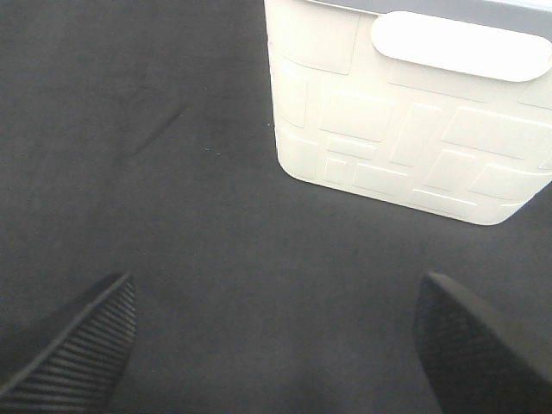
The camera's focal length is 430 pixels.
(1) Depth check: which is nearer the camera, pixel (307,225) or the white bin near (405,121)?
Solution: white bin near (405,121)
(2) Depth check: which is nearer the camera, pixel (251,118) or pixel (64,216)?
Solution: pixel (64,216)
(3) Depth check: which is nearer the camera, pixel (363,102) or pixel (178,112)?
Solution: pixel (363,102)
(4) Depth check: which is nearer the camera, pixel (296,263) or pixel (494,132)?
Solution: pixel (494,132)
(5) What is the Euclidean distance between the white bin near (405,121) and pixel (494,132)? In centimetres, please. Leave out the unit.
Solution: 5.4
